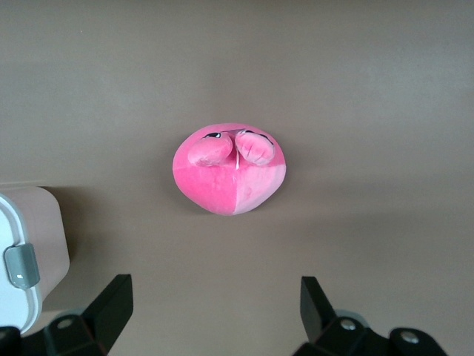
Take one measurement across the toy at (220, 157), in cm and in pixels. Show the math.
Actual span ≈ 15.9 cm
Endpoints: (194, 132), (264, 201)
Span in pixels = sqrt((264 - 194)^2 + (201 - 132)^2) = 98 px
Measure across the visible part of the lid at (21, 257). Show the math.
Actual span ≈ 17.9 cm
Endpoints: (21, 213), (21, 331)
Span in pixels = 331 - 213 = 118 px
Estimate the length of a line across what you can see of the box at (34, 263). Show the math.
Actual span ≈ 22.5 cm
Endpoints: (34, 187), (34, 322)
Span in pixels = 322 - 187 = 135 px
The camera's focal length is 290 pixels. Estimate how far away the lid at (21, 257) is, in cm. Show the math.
Depth = focal length * actual span / span in pixels = 290 * 17.9 / 118 = 44.0 cm
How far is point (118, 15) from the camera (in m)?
0.499
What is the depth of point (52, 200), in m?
0.526
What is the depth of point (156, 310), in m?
0.595
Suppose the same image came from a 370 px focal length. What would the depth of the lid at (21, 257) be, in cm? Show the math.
Depth = focal length * actual span / span in pixels = 370 * 17.9 / 118 = 56.1 cm
